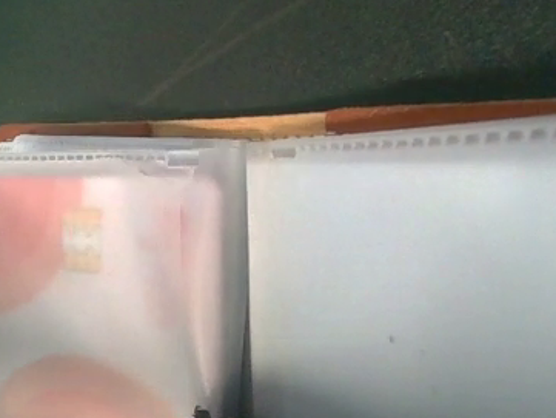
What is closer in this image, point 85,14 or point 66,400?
point 66,400

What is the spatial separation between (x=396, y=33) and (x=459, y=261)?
32 mm

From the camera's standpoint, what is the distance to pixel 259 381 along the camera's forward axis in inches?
3.48

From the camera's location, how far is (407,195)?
0.248 feet

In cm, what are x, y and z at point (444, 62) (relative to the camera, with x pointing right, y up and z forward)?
(2.0, 1.8, 7.9)

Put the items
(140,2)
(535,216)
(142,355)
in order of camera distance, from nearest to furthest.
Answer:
(535,216)
(142,355)
(140,2)

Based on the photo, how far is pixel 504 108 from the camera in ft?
0.24

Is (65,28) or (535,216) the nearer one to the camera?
(535,216)

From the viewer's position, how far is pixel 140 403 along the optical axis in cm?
9.7

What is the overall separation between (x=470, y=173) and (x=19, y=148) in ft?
0.27

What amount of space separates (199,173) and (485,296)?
0.04 m

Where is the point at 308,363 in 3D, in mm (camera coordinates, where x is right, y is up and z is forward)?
(4, -21, 83)

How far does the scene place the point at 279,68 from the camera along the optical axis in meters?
0.10

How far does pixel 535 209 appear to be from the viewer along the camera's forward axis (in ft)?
0.22

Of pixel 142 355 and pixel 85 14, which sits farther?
pixel 85 14

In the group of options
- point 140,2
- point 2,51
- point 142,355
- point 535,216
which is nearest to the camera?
point 535,216

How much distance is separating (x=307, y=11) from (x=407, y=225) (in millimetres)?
38

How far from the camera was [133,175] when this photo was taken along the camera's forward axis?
0.10 m

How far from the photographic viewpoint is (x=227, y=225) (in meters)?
0.09

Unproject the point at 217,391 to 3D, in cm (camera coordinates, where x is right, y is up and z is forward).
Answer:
(-0.9, -2.8, 9.0)

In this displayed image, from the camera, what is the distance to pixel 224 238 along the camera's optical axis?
90 millimetres

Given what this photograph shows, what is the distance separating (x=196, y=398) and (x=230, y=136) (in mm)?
43
